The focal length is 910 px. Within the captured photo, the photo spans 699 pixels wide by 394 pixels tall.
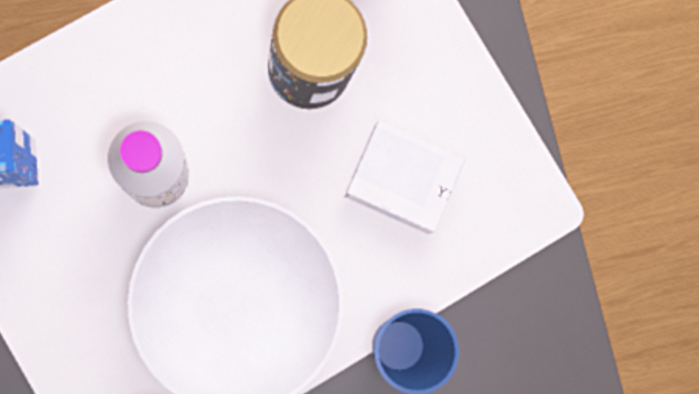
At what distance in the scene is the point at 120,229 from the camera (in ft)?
2.53

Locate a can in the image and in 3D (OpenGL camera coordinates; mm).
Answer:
(315,49), at (-27, 113, -698)

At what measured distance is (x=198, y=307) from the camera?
2.523ft

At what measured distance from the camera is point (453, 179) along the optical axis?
0.79 m

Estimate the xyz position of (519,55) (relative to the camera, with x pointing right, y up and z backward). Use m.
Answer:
(0.153, 0.128, -0.837)

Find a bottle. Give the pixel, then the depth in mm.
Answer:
(148, 164), 651 mm

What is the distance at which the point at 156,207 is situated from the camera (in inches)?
30.61

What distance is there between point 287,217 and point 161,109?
0.15m

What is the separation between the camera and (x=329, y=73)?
69.7cm

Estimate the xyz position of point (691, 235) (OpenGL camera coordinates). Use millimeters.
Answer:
(599, -69, -1631)

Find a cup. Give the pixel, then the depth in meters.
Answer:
(416,351), 0.789 meters

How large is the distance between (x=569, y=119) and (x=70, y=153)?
3.484ft

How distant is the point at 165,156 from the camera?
2.207 feet

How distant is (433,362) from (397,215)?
0.13 metres

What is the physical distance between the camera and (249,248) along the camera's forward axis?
30.66 inches

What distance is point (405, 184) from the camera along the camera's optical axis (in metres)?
0.78
